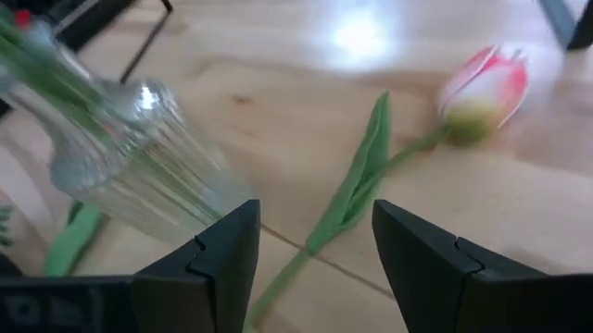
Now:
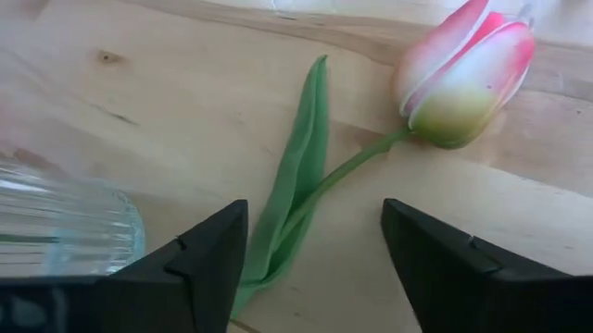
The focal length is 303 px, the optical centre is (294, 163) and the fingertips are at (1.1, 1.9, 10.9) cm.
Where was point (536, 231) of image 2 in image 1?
[547, 206]
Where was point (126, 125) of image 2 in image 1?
[252, 138]
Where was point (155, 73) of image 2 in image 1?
[273, 108]
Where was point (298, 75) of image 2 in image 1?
[369, 106]
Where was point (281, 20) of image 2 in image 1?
[359, 75]
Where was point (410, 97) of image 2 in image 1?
[442, 107]
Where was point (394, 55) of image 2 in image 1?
[435, 92]
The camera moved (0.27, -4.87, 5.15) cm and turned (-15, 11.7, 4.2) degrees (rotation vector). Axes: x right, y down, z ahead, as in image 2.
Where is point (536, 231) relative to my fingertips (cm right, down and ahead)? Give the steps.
Same point in image 1: (547, 206)
Lens distortion: small
Without the rotation = (547, 206) rotated by (15, -11.7, -4.2) degrees = (456, 111)
Shift in y = 111 - 231 = -120 px
Pixels from centre = 111 - 163 = -52 px
Depth = (focal length · move down - pixels from centre · move ahead) / shift = (303 · (-4.87) - (-52) · 5.15) / (-120) = (-1475.61 - (-267.8)) / (-120) = -1207.81 / (-120) = 10.1 cm
Right of the camera = (x - centre x) · depth / focal length = (536 - 294) · 10.1 / 303 = 8.1 cm
Down from the camera = (y - centre y) · depth / focal length = (231 - 163) · 10.1 / 303 = 2.3 cm
From the fingertips = (right, down, depth) - fingertips = (8.1, 2.3, 10.1) - (1.1, 1.9, 10.9) = (7.0, 0.4, -0.8) cm
Between the fingers? no
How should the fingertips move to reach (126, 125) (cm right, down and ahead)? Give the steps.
Same point in image 1: (252, 138)
Lens distortion: small
Without the rotation = (252, 138) rotated by (15, -11.7, -4.2) degrees = (176, 57)
Shift in y = 57 - 125 = -68 px
Pixels from centre = 57 - 163 = -106 px
Depth = (focal length · move down - pixels from centre · move ahead) / shift = (303 · (-4.87) - (-106) · 5.15) / (-68) = (-1475.61 - (-545.9)) / (-68) = -929.71 / (-68) = 13.7 cm
Right of the camera = (x - centre x) · depth / focal length = (126 - 294) · 13.7 / 303 = -7.6 cm
Down from the camera = (y - centre y) · depth / focal length = (125 - 163) · 13.7 / 303 = -1.7 cm
From the fingertips = (right, down, depth) - fingertips = (-7.6, -1.7, 13.7) - (1.1, 1.9, 10.9) = (-8.7, -3.6, 2.8) cm
Between the fingers? no
